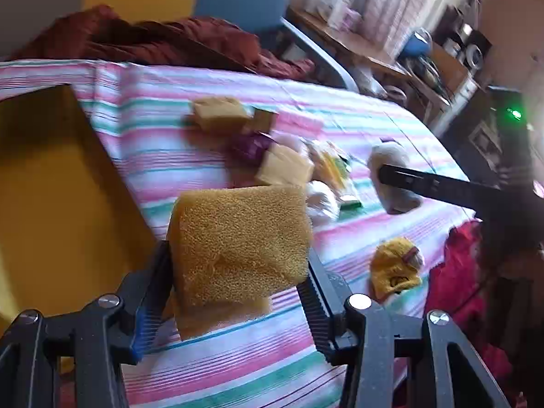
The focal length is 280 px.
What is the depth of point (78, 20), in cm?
46.5
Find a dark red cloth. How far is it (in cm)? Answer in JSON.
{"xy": [95, 33], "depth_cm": 49.7}
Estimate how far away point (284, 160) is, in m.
0.321
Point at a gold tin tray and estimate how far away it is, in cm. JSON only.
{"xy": [69, 228], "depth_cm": 22.2}
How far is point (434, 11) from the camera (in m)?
1.526
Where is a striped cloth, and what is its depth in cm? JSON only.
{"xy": [245, 384], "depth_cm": 17.3}
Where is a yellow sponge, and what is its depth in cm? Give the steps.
Position in the image: (240, 245)
Endpoints: (234, 189), (247, 302)
Span in the image = √((247 - 234)² + (302 - 189)²) = 114 px
Actual span ≈ 3.9 cm
Distance = focal length × actual span / span in the image = 280 × 3.9 / 114 = 9.6 cm
